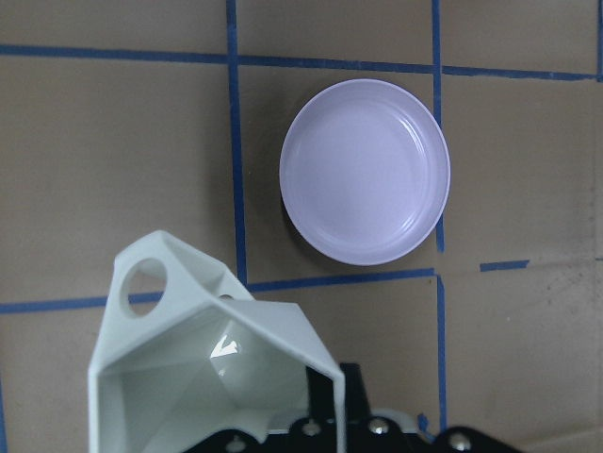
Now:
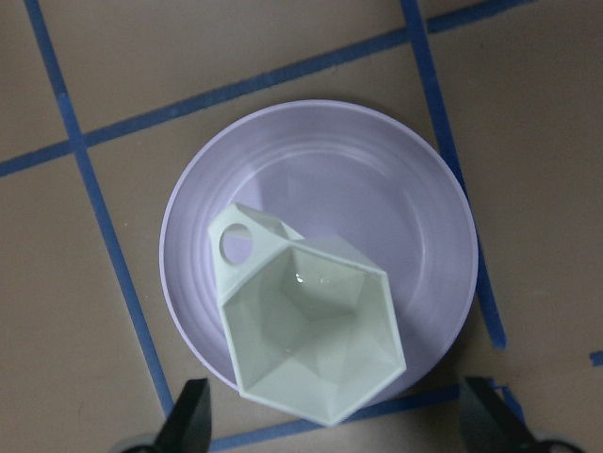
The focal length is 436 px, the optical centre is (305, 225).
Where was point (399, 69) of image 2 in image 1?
[424, 85]
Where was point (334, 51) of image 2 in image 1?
[395, 63]
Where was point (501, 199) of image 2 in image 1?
[455, 169]
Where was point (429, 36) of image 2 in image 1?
[442, 74]
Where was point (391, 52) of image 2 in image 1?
[422, 75]
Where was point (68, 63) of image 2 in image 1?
[242, 9]
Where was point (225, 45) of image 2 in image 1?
[340, 37]
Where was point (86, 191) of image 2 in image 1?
[228, 91]
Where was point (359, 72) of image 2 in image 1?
[405, 79]
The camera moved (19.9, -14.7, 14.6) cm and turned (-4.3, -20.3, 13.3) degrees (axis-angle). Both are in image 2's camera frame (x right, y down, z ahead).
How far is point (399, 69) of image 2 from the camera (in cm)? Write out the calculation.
Same point in image 1: (424, 85)
Lens distortion: small
Without the rotation = (424, 85) rotated by (4.3, 20.3, -13.3) degrees = (572, -29)
Shift in x = 572 − 399 = 173 px
Pixels from centre = 572 − 305 = 267 px
Depth = (focal length × move right − pixels from centre × move ahead) ÷ shift = (436 × 19.9 − 267 × 14.6) ÷ 173 = (8676.4 − 3898.2) ÷ 173 = 4778.2 ÷ 173 = 27.6 cm
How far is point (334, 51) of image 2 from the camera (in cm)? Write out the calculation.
Same point in image 1: (395, 63)
Lens distortion: small
Without the rotation = (395, 63) rotated by (4.3, 20.3, -13.3) degrees = (528, -40)
Shift in x = 528 − 334 = 194 px
Pixels from centre = 528 − 305 = 223 px
Depth = (focal length × move right − pixels from centre × move ahead) ÷ shift = (436 × 19.9 − 223 × 14.6) ÷ 194 = (8676.4 − 3255.8) ÷ 194 = 5420.6 ÷ 194 = 27.9 cm
